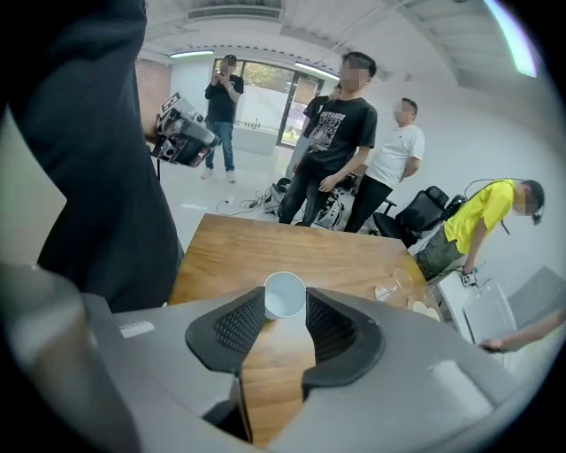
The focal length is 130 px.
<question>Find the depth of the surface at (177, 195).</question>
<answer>1420 millimetres</answer>
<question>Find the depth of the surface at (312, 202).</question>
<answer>1026 millimetres</answer>
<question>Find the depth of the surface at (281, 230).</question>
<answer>444 millimetres</answer>
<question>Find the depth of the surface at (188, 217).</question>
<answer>1252 millimetres</answer>
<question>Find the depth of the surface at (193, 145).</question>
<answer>219 millimetres</answer>
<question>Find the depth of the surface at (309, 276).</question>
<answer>344 millimetres</answer>
